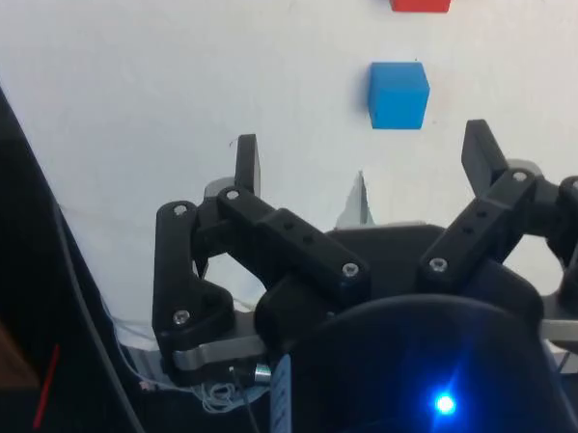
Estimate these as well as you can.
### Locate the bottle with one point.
bottle not visible

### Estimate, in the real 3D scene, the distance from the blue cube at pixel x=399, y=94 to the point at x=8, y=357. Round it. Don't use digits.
eighty-eight centimetres

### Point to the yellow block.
no yellow block in this image

